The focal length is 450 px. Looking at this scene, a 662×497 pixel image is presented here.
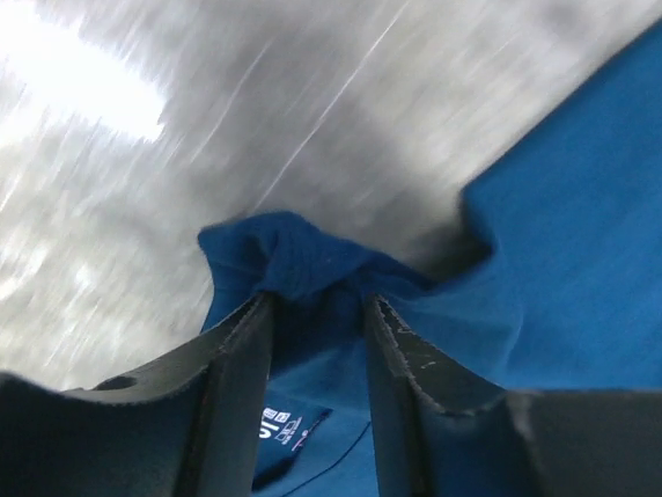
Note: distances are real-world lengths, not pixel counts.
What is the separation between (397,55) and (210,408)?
97 millimetres

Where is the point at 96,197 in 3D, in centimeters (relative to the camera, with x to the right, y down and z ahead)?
(-6.5, -1.4, 12.6)

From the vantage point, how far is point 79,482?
4.6 cm

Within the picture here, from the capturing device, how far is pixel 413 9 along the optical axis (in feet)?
0.375

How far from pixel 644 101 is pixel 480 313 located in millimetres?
86

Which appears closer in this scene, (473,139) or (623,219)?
(473,139)

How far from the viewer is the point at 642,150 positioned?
14.7cm

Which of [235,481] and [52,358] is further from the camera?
[52,358]

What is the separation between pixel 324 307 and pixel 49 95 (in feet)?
0.315

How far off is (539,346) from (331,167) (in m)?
0.119

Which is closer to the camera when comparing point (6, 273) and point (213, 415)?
point (213, 415)

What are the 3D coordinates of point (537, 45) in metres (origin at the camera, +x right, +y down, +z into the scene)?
(0.058, -0.057, 0.125)

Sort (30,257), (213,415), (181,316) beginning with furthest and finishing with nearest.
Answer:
1. (181,316)
2. (30,257)
3. (213,415)

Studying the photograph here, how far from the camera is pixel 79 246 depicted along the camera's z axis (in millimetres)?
133

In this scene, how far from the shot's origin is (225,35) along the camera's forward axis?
0.110 meters

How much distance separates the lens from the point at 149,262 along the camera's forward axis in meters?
0.140

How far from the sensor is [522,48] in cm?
12.4

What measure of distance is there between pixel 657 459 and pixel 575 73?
5.13 inches

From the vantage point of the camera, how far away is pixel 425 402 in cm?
6.5

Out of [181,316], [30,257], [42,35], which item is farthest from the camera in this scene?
[181,316]

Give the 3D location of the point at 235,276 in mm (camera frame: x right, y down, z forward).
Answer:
(-30, 9, 144)

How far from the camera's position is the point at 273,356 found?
0.153m

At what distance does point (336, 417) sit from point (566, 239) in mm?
112
